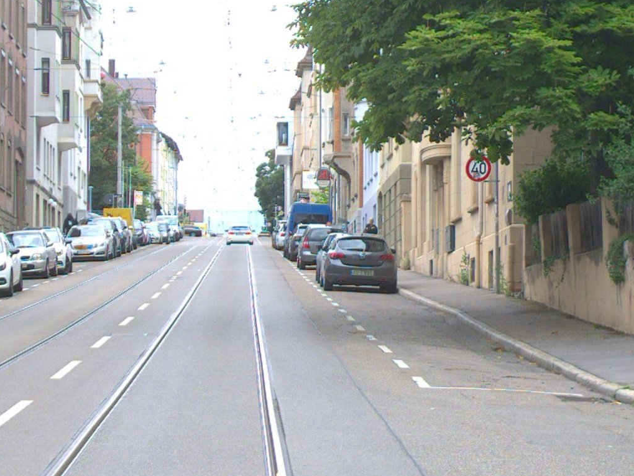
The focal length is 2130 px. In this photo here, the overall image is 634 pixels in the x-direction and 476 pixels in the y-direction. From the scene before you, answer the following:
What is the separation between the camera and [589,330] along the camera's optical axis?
105 ft

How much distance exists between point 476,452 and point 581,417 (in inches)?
149

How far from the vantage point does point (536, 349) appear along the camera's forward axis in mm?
29948

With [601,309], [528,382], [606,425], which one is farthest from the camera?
[601,309]

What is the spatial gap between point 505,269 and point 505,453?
32.3m

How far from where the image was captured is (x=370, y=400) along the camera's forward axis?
67.7 ft

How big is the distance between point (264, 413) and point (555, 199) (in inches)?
838

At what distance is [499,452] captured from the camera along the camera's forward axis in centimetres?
1569

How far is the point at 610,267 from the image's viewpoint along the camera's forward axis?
3325 cm

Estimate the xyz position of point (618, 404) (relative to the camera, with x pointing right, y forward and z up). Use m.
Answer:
(3.07, 21.70, -1.68)

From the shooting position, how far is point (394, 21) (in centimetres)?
3568

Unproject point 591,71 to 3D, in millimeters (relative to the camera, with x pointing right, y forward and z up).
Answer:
(3921, 30528, 2350)

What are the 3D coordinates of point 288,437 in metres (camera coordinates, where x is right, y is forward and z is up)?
(-0.23, 16.89, -1.57)

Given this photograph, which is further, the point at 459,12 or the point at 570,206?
the point at 570,206

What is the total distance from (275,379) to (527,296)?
20081 mm

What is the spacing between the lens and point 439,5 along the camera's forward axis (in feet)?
105

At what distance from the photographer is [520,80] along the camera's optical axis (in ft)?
105

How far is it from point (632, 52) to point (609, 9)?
1.84 meters

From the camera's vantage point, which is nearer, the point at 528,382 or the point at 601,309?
the point at 528,382

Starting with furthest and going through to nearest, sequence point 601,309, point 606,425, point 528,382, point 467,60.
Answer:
point 601,309 > point 467,60 > point 528,382 > point 606,425

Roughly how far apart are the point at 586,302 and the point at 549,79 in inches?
252

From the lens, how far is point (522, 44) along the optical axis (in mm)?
30257
